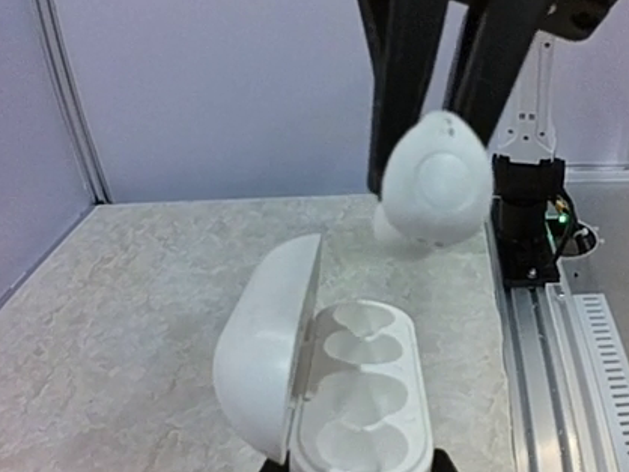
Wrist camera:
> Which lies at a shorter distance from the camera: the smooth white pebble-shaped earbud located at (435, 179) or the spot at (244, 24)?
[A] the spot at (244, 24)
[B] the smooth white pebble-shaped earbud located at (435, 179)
[B]
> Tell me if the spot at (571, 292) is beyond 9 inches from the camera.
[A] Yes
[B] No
[A]
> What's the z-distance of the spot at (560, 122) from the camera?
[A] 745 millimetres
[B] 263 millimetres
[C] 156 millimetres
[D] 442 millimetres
[A]
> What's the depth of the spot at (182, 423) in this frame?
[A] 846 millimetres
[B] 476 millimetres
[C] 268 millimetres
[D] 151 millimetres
[B]
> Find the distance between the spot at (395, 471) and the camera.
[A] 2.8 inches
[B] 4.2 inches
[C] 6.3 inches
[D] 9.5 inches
[A]
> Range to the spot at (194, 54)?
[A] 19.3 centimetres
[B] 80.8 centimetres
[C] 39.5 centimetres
[B]
